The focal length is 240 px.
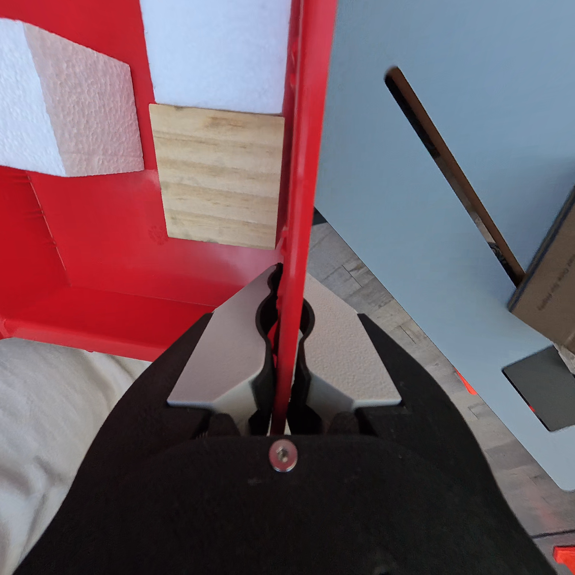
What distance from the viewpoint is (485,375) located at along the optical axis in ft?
1.610

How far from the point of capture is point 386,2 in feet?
0.867

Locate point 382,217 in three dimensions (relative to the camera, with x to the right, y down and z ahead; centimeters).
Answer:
(14.5, -10.7, 36.7)

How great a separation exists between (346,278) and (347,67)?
1.001 m

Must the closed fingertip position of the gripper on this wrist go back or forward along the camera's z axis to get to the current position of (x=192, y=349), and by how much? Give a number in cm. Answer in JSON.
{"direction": "back", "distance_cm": 7.3}

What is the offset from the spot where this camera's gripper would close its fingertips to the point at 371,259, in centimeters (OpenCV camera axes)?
(14.0, -3.4, 24.5)

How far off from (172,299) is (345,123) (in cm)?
30.9

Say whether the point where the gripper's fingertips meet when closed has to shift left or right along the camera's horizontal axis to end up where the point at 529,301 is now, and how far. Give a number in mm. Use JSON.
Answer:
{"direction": "right", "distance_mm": 380}

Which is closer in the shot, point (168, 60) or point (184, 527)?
point (184, 527)

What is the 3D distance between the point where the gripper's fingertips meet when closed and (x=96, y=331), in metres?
0.125

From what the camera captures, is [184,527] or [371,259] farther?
[371,259]

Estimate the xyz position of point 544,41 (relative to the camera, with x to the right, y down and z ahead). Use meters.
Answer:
(0.287, -0.275, 0.270)

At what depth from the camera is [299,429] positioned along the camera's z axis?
9.5cm

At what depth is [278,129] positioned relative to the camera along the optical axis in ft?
0.305

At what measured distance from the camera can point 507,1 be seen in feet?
0.846

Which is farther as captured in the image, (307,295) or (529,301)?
(529,301)

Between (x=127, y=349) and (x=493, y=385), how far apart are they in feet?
2.143

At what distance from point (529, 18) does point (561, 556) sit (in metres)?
4.269

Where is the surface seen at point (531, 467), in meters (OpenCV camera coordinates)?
(1.837, 1.354, 1.816)

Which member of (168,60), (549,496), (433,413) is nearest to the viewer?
(433,413)

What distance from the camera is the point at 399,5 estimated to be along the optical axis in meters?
0.265

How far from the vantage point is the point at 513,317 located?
428 mm

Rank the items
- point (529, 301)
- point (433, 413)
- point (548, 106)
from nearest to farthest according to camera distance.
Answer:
1. point (433, 413)
2. point (548, 106)
3. point (529, 301)

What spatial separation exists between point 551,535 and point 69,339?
4062mm

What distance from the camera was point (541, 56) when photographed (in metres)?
0.275

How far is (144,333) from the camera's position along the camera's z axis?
0.507 ft

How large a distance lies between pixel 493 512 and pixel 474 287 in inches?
17.98
